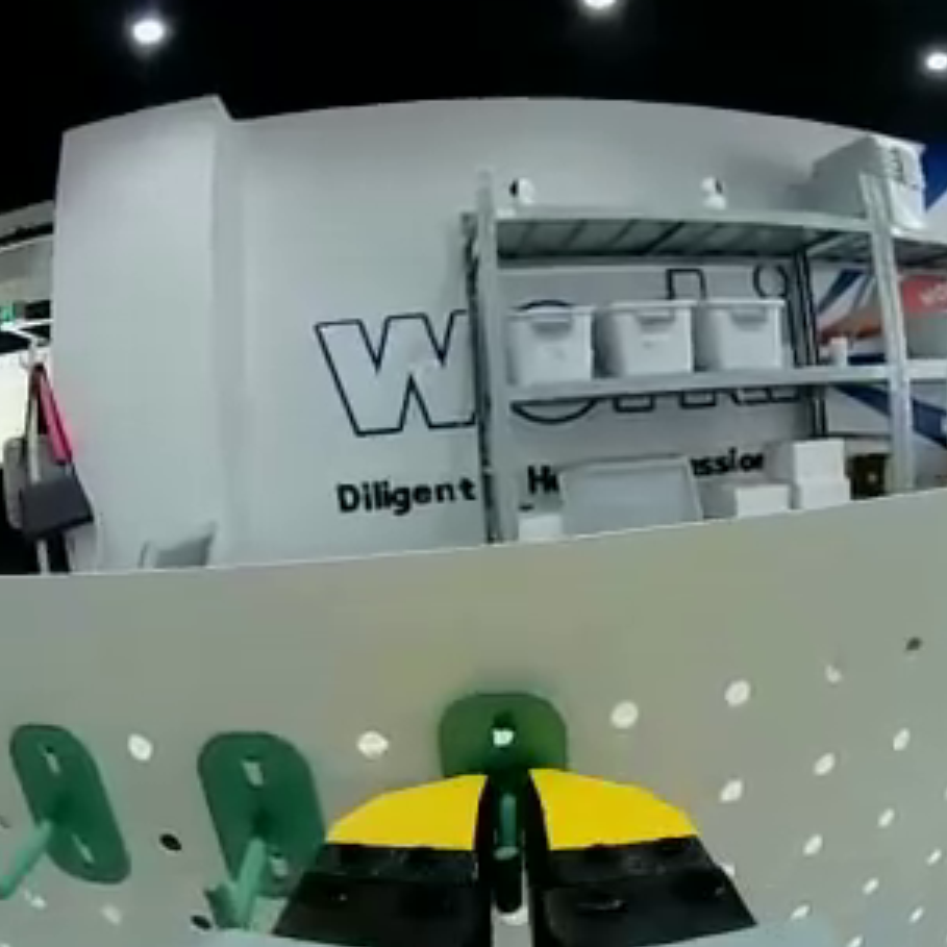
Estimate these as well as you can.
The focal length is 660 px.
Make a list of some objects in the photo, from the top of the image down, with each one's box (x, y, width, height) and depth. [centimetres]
- white cardboard box: [806, 134, 119, 94], 201.9 cm
- white storage bin: [694, 300, 90, 72], 202.7 cm
- white storage bin: [597, 300, 97, 78], 203.2 cm
- white storage bin: [506, 306, 88, 78], 201.4 cm
- white storage bin: [766, 438, 78, 46], 221.2 cm
- white storage bin: [559, 456, 141, 82], 207.3 cm
- white storage bin: [791, 475, 59, 38], 219.3 cm
- white storage bin: [700, 478, 94, 41], 224.1 cm

